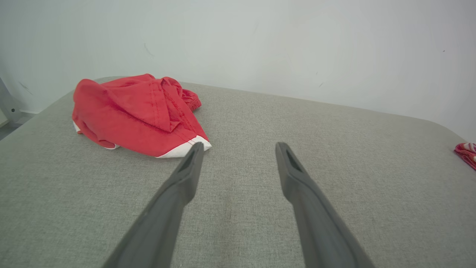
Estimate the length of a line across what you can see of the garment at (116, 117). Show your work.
Actual size ~ 14.9 cm
Edges: (73, 119), (193, 114)
Size in pixels = sqrt((193 - 73)**2 + (119 - 114)**2) = 120 px
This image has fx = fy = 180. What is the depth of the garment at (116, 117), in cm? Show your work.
Depth = focal length * actual size / size in pixels = 180 * 14.9 / 120 = 22.4 cm
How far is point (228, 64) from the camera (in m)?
0.561
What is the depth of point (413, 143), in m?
0.352
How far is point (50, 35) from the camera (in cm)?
49.7
